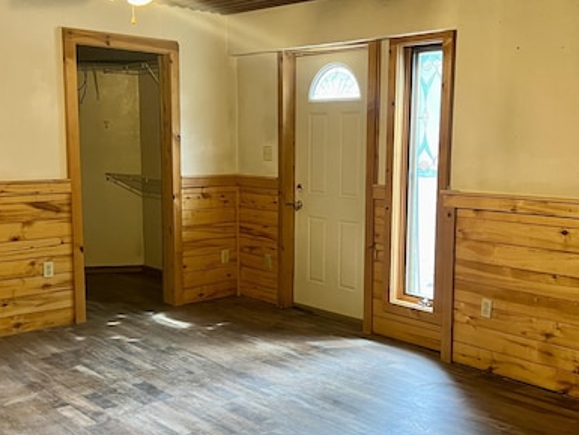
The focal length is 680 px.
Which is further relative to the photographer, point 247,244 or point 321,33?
point 247,244

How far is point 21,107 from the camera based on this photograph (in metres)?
4.86

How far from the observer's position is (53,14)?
4.95 meters

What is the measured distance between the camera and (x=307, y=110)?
5433 millimetres

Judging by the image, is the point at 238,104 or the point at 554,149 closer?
the point at 554,149

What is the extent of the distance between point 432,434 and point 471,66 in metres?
2.20

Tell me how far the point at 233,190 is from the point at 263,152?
0.47 m

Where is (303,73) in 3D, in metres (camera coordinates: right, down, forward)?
(0.11, -1.15, 5.46)

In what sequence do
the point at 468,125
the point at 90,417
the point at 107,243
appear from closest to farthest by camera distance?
the point at 90,417, the point at 468,125, the point at 107,243

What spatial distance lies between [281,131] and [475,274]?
7.17ft

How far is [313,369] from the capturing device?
13.5ft

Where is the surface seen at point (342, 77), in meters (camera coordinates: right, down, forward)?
(0.40, -1.06, 5.17)

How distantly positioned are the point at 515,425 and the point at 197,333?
2.43 metres

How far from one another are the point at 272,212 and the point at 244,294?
0.84 meters

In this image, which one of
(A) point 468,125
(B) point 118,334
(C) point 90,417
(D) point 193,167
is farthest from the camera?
(D) point 193,167

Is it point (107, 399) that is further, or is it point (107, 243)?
point (107, 243)

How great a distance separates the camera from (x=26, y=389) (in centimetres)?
381

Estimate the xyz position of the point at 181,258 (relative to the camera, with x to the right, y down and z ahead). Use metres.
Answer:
(-0.91, 0.34, 5.76)

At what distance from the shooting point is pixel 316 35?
5.15m

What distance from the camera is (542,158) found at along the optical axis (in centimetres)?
378

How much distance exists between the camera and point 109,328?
5047 millimetres

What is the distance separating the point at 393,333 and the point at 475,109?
1655 millimetres

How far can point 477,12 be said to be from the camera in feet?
13.4
